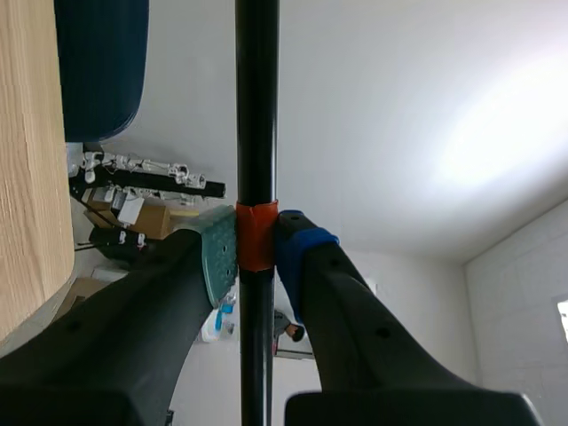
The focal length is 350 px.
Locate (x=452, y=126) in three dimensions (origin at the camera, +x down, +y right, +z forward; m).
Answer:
(-0.339, 0.651, 1.382)

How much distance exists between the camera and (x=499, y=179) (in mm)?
1621

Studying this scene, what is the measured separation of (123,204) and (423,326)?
6.837ft

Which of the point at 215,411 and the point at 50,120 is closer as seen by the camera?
the point at 50,120

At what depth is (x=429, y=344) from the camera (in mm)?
2343

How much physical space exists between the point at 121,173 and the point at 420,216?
5.470 ft

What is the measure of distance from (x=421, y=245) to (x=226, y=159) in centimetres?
141.8

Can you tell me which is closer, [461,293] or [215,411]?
[215,411]

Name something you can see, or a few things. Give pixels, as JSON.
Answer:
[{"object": "rod", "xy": [256, 106]}]

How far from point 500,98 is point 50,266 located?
4.641 feet

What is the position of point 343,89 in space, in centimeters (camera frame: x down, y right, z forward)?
(-45.8, 20.1, 130.3)

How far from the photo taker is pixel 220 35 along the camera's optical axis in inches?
45.92

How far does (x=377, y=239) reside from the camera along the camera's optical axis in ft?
7.707

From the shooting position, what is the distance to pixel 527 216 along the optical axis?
1843 mm

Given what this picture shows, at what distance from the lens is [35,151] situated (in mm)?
420

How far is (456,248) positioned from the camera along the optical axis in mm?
2309

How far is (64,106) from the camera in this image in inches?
18.63
